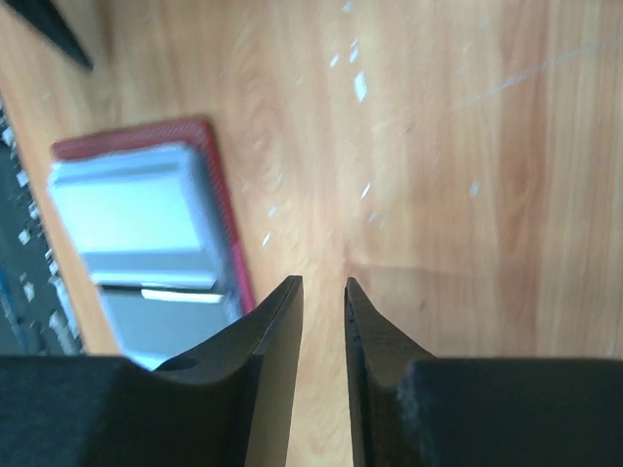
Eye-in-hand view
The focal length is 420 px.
Measure the straight-line distance from point [581, 382] to point [34, 244].
A: 56.8 centimeters
B: 31.6 centimeters
C: 17.5 centimeters
=> B
What is the Euclidean distance between point [331, 363] and point [538, 20]?
A: 8.8 centimeters
B: 28.7 centimeters
C: 4.9 centimeters
D: 15.9 centimeters
=> D
Estimate depth: point [581, 382].
A: 3.1 centimeters
B: 11.8 centimeters
C: 22.9 centimeters
D: 6.0 centimeters
=> A
